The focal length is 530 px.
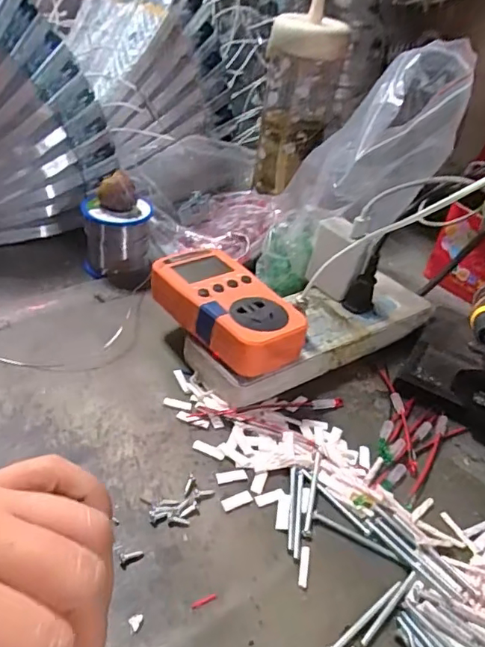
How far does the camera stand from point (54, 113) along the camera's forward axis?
491 mm

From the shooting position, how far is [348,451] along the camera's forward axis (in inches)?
14.52

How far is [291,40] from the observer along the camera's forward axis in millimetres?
548

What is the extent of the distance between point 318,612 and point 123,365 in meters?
0.225

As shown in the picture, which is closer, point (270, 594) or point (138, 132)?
point (270, 594)

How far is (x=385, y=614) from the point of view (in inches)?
11.03

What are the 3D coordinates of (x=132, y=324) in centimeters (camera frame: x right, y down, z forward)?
(-9.3, 0.2, 44.2)

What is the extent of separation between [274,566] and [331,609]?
3.7cm

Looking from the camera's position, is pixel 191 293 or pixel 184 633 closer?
pixel 184 633

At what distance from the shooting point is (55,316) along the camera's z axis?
1.470 ft

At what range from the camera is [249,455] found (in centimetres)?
35.3

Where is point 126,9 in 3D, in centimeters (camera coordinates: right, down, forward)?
(-12.2, -32.6, 56.8)

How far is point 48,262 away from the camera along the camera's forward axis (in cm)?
52.7

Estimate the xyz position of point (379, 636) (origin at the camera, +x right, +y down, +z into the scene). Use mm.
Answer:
(72, 165, 271)

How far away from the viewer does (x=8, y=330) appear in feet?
1.392

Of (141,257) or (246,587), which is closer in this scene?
(246,587)

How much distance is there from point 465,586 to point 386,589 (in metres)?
0.047

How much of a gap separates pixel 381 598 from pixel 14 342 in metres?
0.321

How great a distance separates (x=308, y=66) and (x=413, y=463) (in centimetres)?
41.7

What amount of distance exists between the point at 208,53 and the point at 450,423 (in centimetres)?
46.3

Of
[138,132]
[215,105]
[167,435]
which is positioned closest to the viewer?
[167,435]

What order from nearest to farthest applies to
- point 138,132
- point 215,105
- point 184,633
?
point 184,633 → point 138,132 → point 215,105

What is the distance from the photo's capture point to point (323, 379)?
43.4 centimetres
